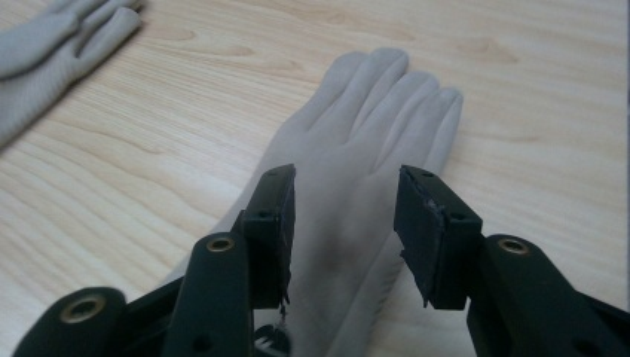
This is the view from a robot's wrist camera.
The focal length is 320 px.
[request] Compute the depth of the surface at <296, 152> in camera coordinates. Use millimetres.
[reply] 162 mm
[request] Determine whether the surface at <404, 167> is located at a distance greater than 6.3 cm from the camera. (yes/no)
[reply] yes
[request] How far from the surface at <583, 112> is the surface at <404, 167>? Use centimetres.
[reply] 15.4 cm
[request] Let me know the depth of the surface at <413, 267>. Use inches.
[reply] 3.5 in
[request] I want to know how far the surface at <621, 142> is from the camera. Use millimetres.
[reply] 171 mm
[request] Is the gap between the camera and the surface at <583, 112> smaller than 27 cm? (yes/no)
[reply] yes
